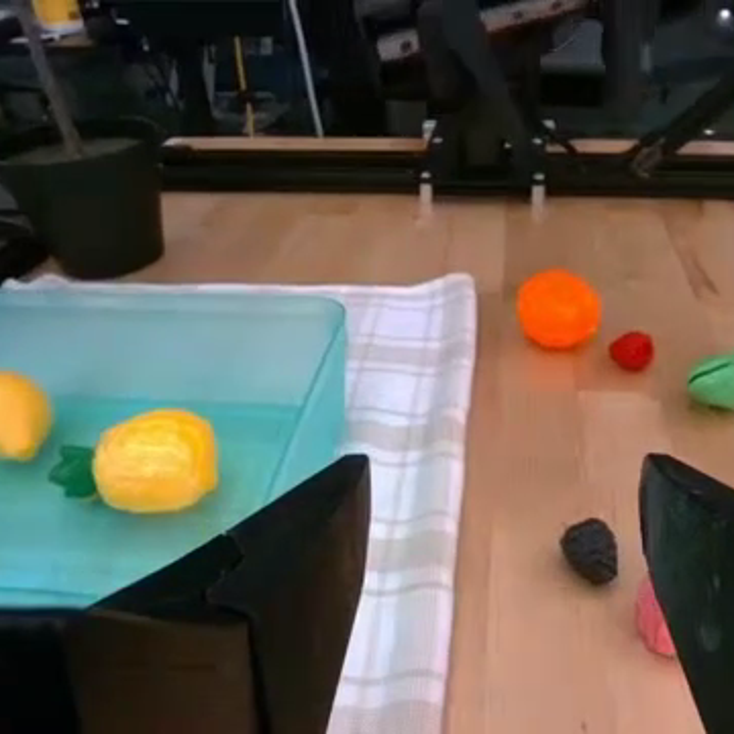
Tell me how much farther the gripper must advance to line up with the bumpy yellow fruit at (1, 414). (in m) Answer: 0.197
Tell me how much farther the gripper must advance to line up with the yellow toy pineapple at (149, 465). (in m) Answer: 0.158
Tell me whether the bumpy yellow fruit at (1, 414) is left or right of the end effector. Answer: left
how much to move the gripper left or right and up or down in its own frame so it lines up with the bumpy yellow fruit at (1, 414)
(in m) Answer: left: 0.230, then down: 0.073
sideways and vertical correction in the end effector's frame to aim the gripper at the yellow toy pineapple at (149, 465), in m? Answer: left: 0.140, then down: 0.079
